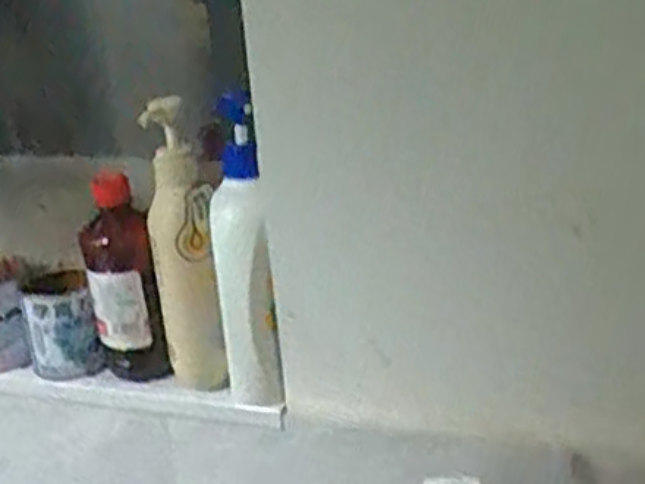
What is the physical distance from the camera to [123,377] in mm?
793

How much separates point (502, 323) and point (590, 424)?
99 mm

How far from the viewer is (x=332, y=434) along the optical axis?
2.328ft

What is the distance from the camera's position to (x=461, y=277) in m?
0.611

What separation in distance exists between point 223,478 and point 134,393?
0.348 feet

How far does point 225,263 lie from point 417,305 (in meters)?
0.163

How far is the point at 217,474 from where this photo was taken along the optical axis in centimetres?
77.3

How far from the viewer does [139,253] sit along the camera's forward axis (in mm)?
753

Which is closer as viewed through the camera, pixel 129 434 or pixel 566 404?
pixel 566 404

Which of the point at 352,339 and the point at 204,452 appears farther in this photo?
the point at 204,452

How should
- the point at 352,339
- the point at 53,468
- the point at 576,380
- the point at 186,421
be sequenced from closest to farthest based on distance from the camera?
the point at 576,380
the point at 352,339
the point at 186,421
the point at 53,468

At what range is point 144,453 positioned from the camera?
0.806 m

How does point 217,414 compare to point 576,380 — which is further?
point 217,414

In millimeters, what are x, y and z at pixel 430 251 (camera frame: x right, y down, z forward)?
(72, 6, 609)

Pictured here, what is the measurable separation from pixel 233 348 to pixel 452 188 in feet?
0.870

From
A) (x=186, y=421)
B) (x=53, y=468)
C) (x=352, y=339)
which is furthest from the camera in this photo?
(x=53, y=468)

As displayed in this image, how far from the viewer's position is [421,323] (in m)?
0.660

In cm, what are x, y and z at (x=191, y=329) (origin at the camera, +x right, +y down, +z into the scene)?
(-10.8, 7.2, 74.5)

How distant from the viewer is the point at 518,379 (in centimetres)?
64.4

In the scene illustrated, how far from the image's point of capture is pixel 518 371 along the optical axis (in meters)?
0.640

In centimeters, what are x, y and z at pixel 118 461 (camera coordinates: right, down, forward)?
(-18.6, 19.9, 82.6)

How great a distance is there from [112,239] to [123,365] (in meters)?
0.114

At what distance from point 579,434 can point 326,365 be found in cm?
19.8
